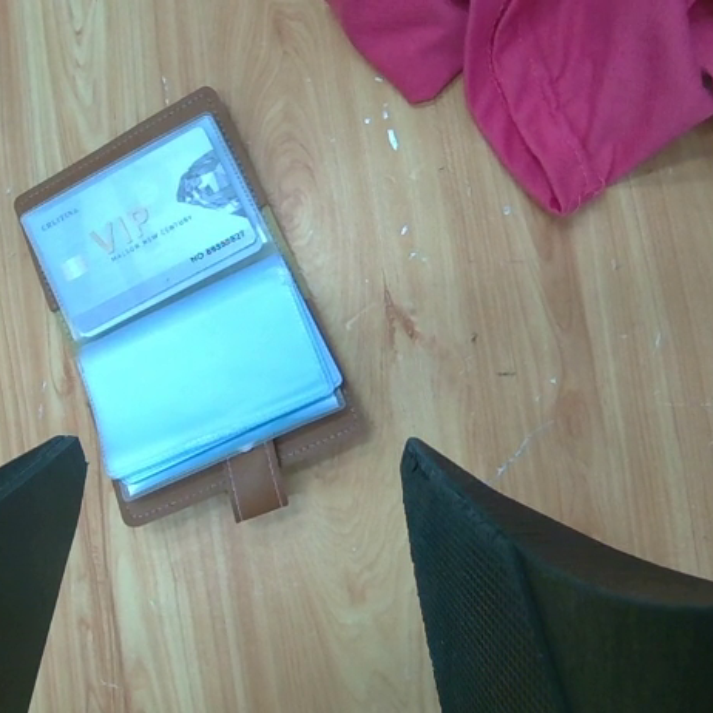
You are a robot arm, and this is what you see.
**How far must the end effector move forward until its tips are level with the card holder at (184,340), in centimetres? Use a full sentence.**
To be level with the card holder at (184,340), the gripper must still advance 10 centimetres.

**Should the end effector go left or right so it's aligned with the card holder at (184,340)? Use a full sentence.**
The card holder at (184,340) is positioned to the gripper's left.

